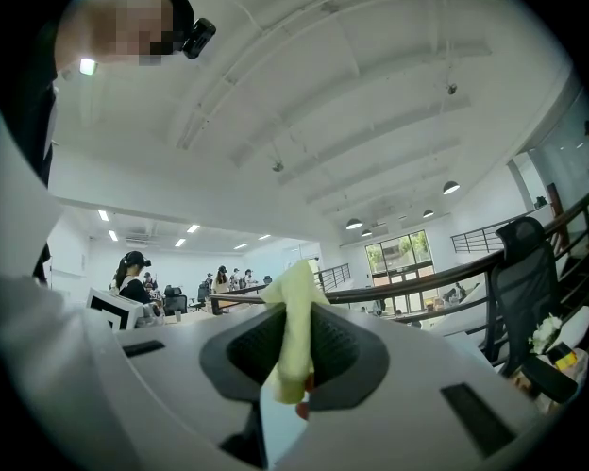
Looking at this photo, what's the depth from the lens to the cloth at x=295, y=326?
0.09 m

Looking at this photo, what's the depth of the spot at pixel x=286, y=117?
2.00 m

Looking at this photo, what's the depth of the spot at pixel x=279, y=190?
3.89 m

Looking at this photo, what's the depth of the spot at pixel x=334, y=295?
0.88 m

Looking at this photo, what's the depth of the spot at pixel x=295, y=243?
5.76 m

